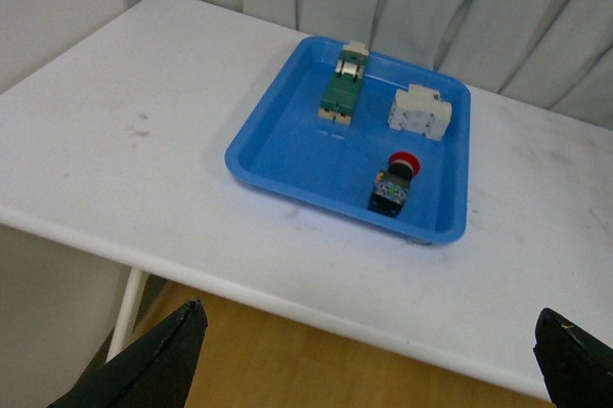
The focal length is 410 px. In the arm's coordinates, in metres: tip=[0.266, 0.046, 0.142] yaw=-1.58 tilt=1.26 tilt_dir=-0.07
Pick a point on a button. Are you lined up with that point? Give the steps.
Button: pixel (394, 182)
Spot straight below the gripper: below the picture
Offset right in the picture ≈ 0.103 m
Offset up in the picture ≈ 0.270 m
Picture right, in the arm's axes = (cos(yaw), sin(yaw)) = (cos(-1.58), sin(-1.58)) = (-0.009, -1.000)
Picture up, in the arm's axes = (-sin(yaw), cos(yaw)) = (1.000, -0.009)
Move = offset right × picture right + offset up × picture up = 0.103 × (-0.009, -1.000) + 0.270 × (1.000, -0.009) = (0.269, -0.105) m
New position = tip + move = (0.266, 0.046) + (0.269, -0.105) = (0.535, -0.059) m
Distance to move = √(0.269² + (-0.105)²) = 0.289 m
Lined up (within 0.02 m)? 0.289 ≥ 0.02, so no
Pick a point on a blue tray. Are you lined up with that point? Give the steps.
Blue tray: pixel (298, 155)
Spot straight below the gripper: below the picture
Offset right in the picture ≈ 0.000 m
Offset up in the picture ≈ 0.325 m
Picture right, in the arm's axes = (cos(yaw), sin(yaw)) = (cos(-1.58), sin(-1.58)) = (-0.009, -1.000)
Picture up, in the arm's axes = (-sin(yaw), cos(yaw)) = (1.000, -0.009)
Move = offset right × picture right + offset up × picture up = 0.000 × (-0.009, -1.000) + 0.325 × (1.000, -0.009) = (0.325, -0.003) m
New position = tip + move = (0.266, 0.046) + (0.325, -0.003) = (0.591, 0.043) m
Distance to move = √(0.325² + (-0.003)²) = 0.325 m
Lined up (within 0.02 m)? 0.325 ≥ 0.02, so no
